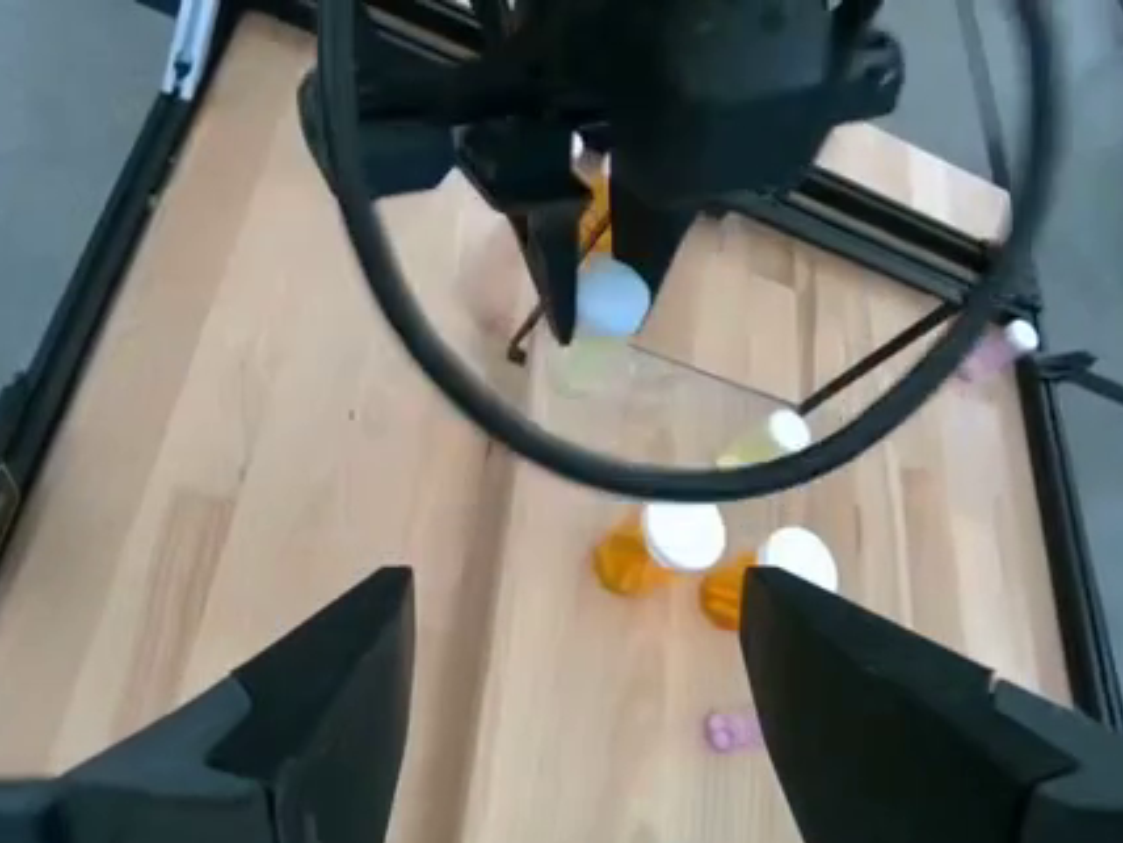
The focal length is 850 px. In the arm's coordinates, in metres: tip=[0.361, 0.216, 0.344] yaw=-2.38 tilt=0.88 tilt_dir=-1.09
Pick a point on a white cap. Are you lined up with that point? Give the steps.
White cap: at (680, 526)
Spot straight below the gripper: (262, 826)
Gap right in the picture ≈ 0.176 m
Gap up in the picture ≈ 0.136 m
Picture right, in the arm's axes = (cos(yaw), sin(yaw)) = (cos(-2.38), sin(-2.38)) = (-0.724, -0.690)
Picture up, in the arm's axes = (-sin(yaw), cos(yaw)) = (0.690, -0.724)
Move = gap right × picture right + gap up × picture up = 0.176 × (-0.724, -0.690) + 0.136 × (0.690, -0.724) = (-0.034, -0.220) m
Target = tip + move = (0.361, 0.216) + (-0.034, -0.220) = (0.327, -0.004) m
Distance to move = √((-0.034)² + (-0.220)²) = 0.223 m
Lined up (within 0.02 m)? 0.223 ≥ 0.02, so no
